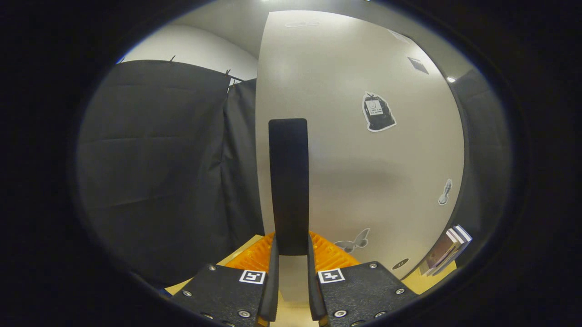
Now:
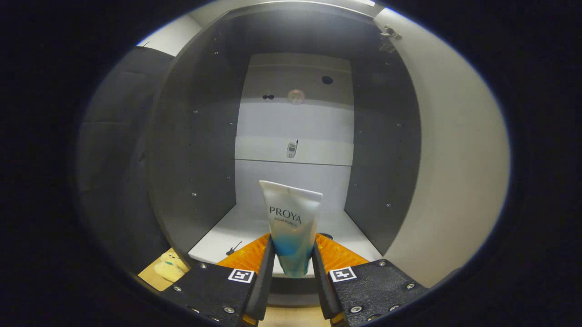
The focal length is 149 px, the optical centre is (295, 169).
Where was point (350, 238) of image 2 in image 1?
[370, 209]
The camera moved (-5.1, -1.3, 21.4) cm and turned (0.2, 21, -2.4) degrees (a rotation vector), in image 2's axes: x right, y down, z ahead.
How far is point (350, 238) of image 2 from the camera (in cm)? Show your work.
In image 1: (370, 209)
Lens distortion: too large to triangulate
Depth by eye ≈ 28.2 cm
